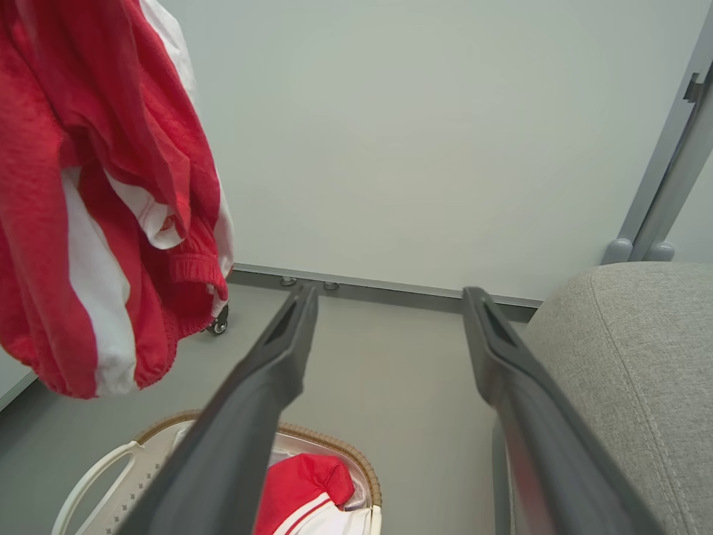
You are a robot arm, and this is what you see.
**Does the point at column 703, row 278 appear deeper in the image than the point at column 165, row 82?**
Yes

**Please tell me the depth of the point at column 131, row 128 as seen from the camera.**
0.143 m

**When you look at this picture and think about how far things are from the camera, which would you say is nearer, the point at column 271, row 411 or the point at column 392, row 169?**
The point at column 271, row 411

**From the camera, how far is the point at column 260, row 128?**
0.639 m

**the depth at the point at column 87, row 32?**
0.128 m

